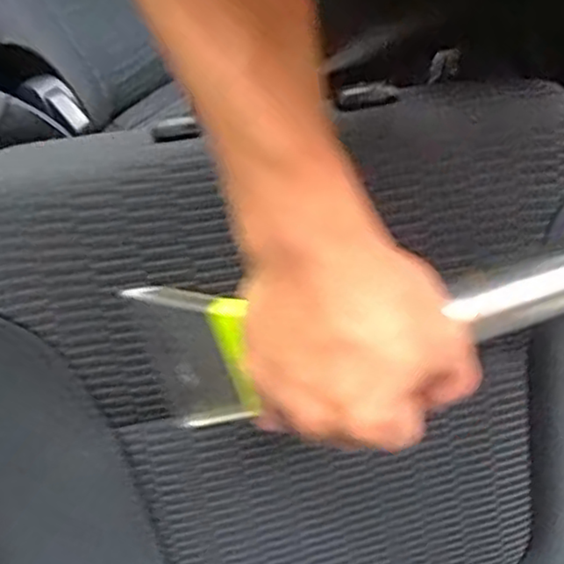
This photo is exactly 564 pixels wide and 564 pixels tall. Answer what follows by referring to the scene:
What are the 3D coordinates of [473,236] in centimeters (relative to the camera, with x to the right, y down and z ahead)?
(13.4, -3.0, 46.0)

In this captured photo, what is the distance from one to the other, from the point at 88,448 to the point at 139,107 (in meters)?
0.983

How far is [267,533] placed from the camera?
1.664 ft

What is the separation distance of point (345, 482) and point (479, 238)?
0.211 metres

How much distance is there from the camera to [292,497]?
19.83 inches

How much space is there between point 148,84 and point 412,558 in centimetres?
108.5

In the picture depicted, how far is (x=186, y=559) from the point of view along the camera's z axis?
0.513m

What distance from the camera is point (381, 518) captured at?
0.513 m

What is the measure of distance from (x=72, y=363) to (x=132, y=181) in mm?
129

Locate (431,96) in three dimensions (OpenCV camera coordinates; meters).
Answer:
(0.103, -0.121, 0.458)

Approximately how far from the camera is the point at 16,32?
4.008 feet

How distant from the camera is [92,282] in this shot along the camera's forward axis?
46.3 cm

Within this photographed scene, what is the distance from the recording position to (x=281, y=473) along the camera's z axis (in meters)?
0.500

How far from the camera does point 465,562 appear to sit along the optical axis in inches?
20.68

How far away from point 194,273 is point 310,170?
19.3 centimetres

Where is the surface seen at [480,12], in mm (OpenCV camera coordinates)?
(146, -191, 498)

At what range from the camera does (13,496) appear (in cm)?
51.9
